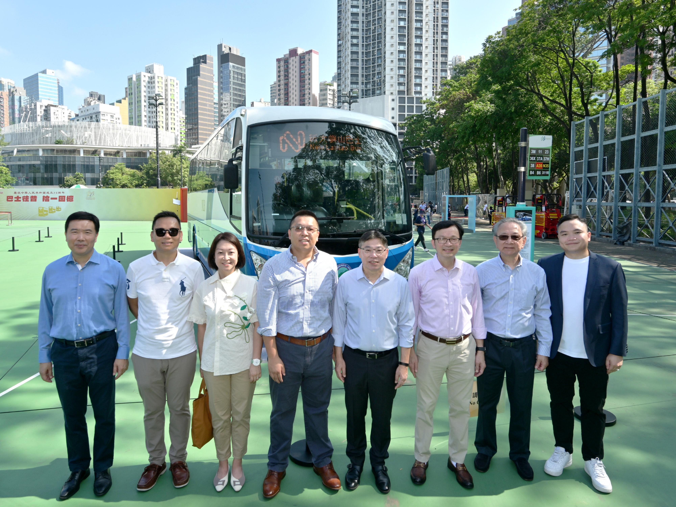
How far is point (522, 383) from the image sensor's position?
11.8 ft

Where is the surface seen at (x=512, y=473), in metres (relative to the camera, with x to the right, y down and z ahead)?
(1.26, 1.59, 3.66)

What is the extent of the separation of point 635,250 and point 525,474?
1788 cm

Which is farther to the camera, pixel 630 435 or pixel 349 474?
pixel 630 435

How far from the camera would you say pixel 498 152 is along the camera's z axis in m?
41.3

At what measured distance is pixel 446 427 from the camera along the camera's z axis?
4488 mm

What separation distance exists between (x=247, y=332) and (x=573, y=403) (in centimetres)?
340

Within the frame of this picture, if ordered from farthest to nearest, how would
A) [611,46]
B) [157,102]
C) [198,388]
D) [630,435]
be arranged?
[157,102], [611,46], [198,388], [630,435]

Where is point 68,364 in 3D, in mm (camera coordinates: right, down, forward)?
(-1754, 720, 3297)

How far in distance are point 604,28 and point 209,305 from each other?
950 inches

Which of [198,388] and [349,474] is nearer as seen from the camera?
[349,474]

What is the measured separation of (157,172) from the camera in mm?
51656

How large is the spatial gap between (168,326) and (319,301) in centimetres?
102

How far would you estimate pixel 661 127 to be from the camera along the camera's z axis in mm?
18688

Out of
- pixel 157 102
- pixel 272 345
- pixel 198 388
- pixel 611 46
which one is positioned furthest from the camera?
pixel 157 102

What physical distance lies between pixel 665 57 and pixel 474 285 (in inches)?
845

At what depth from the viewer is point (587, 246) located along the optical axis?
3.60 metres

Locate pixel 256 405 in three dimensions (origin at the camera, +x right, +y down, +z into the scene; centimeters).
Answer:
(-80, 149, 498)

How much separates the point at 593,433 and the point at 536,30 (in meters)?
25.6

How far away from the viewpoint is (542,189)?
46.5 metres

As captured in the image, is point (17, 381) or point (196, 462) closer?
point (196, 462)

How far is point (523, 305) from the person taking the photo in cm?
356

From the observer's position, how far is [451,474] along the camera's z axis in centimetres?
365
